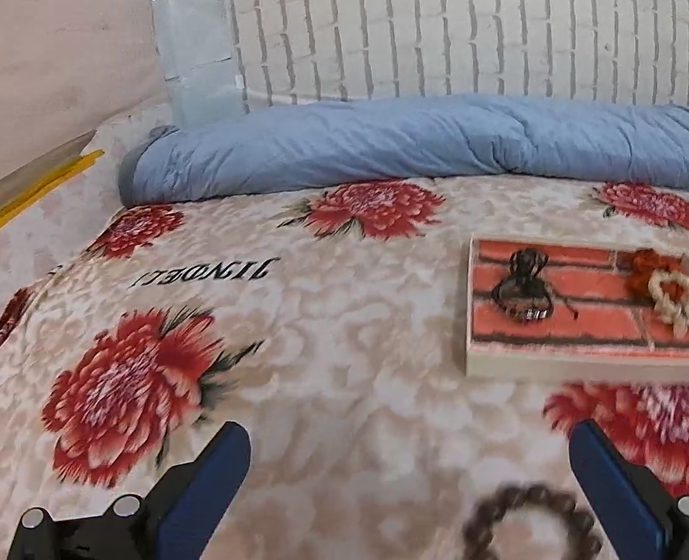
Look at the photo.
Could you estimate how far the cream scrunchie at (674,296) is from the camera in m?
=> 0.341 meters, roughly.
Could you estimate how far the brick-pattern wall at (471,35) is from the camera in m?
=> 0.966 meters, roughly.
Could you estimate how far the spot at (507,413) is from the camera in m?
=> 0.291 meters, roughly.
Could you estimate how far the shallow tray at (604,366) is from the camera in m?
=> 0.279 meters, roughly.
Could you estimate how far the rolled blue quilt at (471,145) is from the camera in m?
=> 0.752 meters, roughly.
Could you estimate how far the spot at (474,1) is from the camera in m?
=> 0.904 meters, roughly.
